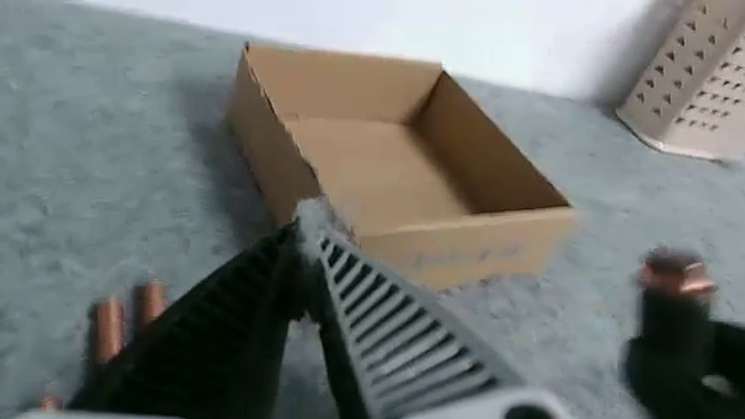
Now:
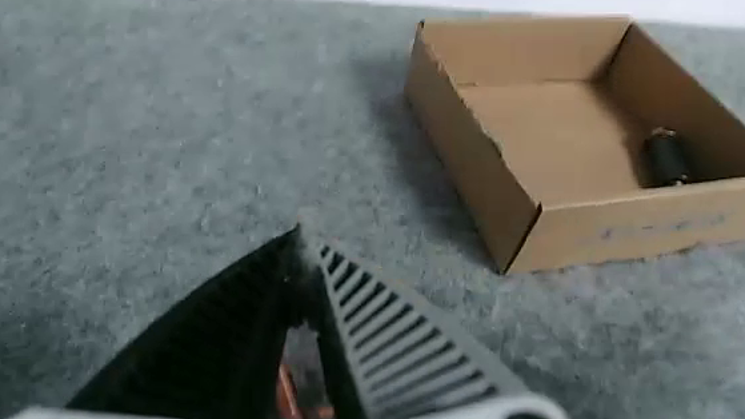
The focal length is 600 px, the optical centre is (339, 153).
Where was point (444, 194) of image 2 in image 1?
[262, 220]
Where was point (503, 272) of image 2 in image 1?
hidden
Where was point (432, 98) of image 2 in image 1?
[256, 122]
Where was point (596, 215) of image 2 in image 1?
[407, 241]
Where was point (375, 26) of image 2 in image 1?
[202, 49]
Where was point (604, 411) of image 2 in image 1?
out of view
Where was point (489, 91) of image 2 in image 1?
[314, 123]
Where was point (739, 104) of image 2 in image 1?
[530, 154]
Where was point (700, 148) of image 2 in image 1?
[498, 188]
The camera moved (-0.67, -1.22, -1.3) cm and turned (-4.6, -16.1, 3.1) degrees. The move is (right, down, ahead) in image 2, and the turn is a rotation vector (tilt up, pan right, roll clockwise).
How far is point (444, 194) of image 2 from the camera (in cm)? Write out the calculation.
Match in image 1: (262, 220)
Lens distortion: small
With the camera's turn undone = (262, 220) rotated by (4.6, 16.1, -3.1) degrees = (434, 171)
Shift in y = 171 - 194 = -23 px
Pixels from centre = 171 - 153 = 18 px
Depth = (focal length × move down - pixels from centre × move ahead) / shift = (600 × (-1.22) - 18 × (-1.3)) / (-23) = (-732 - (-23.4)) / (-23) = -708.6 / (-23) = 30.8 cm
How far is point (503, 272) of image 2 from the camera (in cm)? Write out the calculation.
Match in image 1: hidden, so can't triangulate
Estimated depth ≈ 28.2 cm
